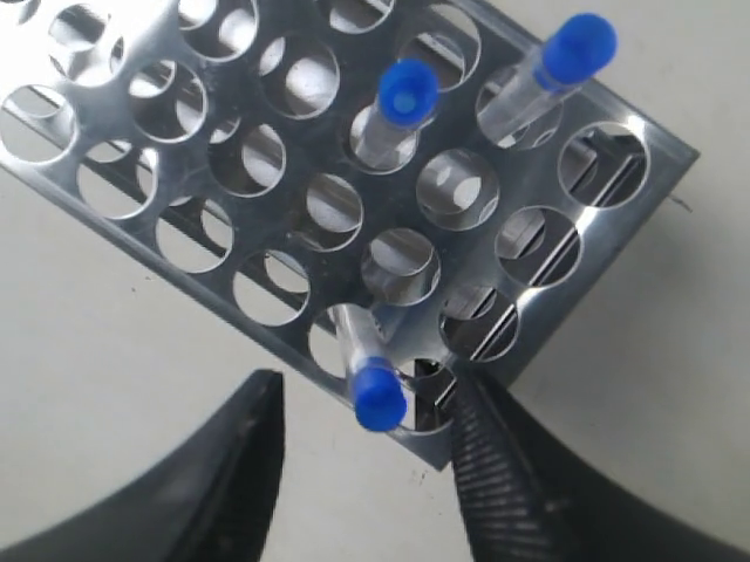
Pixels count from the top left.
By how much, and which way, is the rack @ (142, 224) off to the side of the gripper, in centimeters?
6.2 cm left.
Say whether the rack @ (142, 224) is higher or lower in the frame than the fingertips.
Higher.
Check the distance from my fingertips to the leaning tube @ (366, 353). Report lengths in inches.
0.7 in.
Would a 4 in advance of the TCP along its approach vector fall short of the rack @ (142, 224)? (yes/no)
No.
